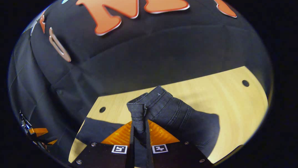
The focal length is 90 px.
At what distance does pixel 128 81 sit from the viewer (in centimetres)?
47.3

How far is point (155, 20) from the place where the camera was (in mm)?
222

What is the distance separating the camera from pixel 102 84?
1.642 feet

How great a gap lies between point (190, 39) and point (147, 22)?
0.570ft

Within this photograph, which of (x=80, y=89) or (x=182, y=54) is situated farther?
(x=80, y=89)

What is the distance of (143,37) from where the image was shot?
279mm

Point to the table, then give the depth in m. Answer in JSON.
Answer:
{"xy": [209, 92], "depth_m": 0.339}

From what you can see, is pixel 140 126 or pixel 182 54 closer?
pixel 140 126

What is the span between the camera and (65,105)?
1.685ft

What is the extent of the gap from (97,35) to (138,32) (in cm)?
16.2

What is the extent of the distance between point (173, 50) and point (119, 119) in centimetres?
42.3

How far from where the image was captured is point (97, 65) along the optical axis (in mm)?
381

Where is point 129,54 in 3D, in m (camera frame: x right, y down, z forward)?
(-0.075, -0.139, 0.337)

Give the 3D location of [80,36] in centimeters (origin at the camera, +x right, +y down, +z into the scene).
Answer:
(-28.6, -23.7, 24.1)

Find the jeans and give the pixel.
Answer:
(196, 126)

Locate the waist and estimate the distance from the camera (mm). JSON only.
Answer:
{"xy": [151, 105], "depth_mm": 148}

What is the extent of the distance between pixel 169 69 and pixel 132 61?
17.5 cm

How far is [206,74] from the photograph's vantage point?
41.9 centimetres

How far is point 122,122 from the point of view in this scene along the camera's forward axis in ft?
1.177

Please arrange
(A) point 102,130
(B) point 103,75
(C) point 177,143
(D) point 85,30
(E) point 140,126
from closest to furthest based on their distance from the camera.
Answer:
(C) point 177,143 → (E) point 140,126 → (D) point 85,30 → (A) point 102,130 → (B) point 103,75
